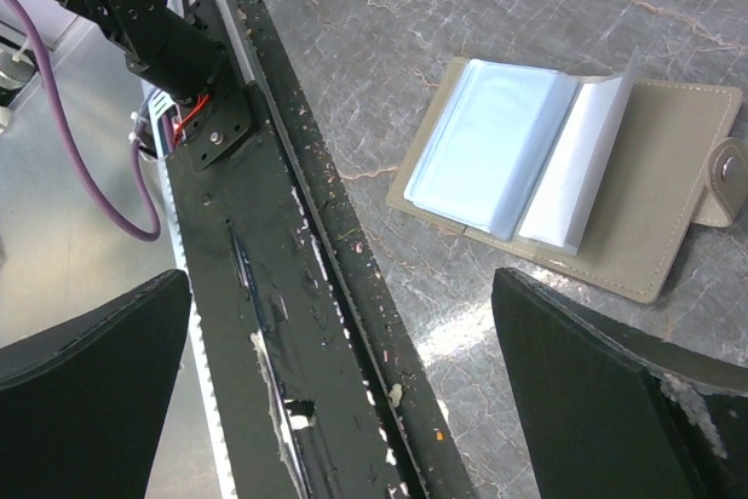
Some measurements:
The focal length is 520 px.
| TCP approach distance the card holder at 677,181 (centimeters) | 8.2 |
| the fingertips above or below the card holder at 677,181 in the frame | below |
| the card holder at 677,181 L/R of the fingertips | right |
